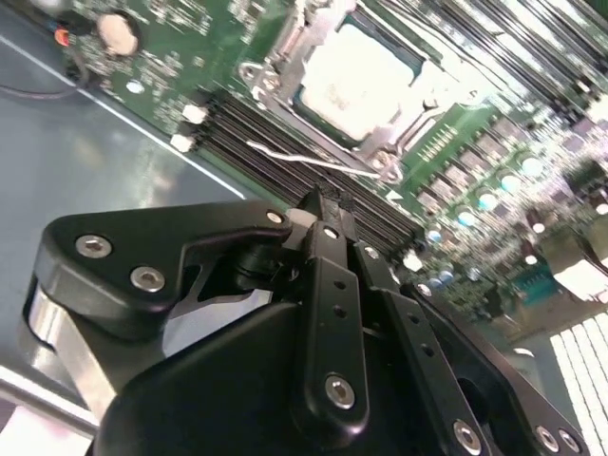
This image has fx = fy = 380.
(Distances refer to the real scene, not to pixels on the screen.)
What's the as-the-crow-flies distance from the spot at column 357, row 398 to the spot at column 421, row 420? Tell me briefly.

It comes to 1.4 cm.

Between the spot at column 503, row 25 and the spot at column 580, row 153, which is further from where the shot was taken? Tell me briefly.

The spot at column 580, row 153 is more distant.

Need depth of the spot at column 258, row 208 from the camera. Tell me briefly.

Its depth is about 11.0 cm.

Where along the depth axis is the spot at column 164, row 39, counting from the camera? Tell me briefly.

Roughly 19.2 cm.

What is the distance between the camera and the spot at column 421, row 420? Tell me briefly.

Roughly 6.8 cm from the viewpoint.

